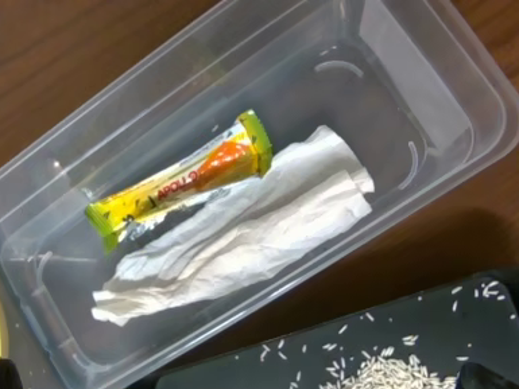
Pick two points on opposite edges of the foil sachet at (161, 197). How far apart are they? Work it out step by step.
True span ≈ 13.1 cm
Endpoints: (101, 233), (267, 135)
Apparent span = √((267 − 101)² + (233 − 135)²) = 193 px
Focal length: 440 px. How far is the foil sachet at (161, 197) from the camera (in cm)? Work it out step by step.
Distance = focal length × true span ÷ apparent span = 440 × 13.1 ÷ 193 = 29.9 cm
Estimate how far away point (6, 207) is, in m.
0.28
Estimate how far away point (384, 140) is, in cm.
28.8
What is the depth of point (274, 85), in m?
0.30
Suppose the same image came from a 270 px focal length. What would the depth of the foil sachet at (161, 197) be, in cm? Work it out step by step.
Distance = focal length × true span ÷ apparent span = 270 × 13.1 ÷ 193 = 18.3 cm
